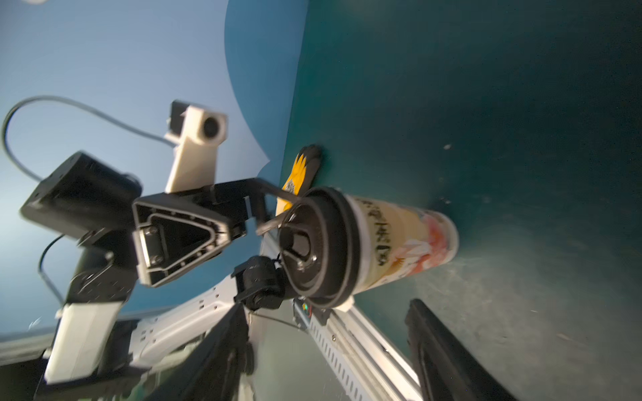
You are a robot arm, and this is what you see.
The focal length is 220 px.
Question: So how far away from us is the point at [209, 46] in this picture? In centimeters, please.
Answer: 55.5 centimeters

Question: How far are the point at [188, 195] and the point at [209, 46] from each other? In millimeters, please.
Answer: 505 millimeters

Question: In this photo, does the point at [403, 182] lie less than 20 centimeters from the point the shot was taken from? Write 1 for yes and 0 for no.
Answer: 0

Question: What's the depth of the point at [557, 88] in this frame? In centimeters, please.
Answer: 19.9 centimeters

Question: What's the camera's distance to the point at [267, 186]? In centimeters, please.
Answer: 26.2 centimeters

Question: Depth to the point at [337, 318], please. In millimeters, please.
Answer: 408 millimeters

